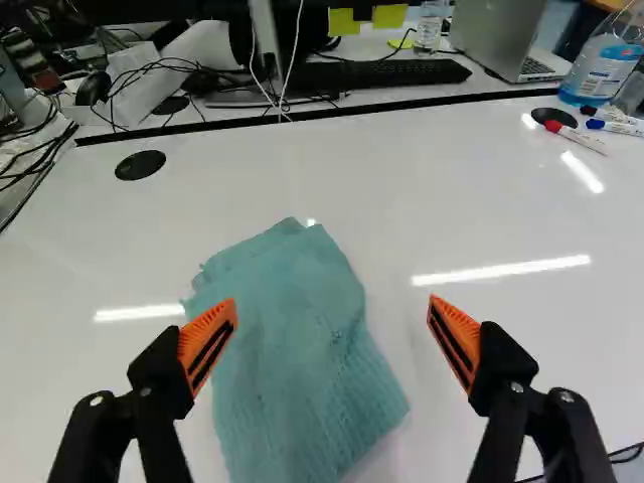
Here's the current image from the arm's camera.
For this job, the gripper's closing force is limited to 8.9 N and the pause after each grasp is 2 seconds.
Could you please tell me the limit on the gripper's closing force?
The gripper's closing force is limited to 8.9 N.
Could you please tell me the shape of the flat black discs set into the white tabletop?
They are round, appearing as ovals from this angle.
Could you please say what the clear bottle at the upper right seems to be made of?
It seems to be made of transparent plastic.
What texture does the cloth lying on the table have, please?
Fine ribbed or knitted texture
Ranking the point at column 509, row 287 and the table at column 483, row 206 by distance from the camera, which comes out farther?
The table at column 483, row 206, I'd say.
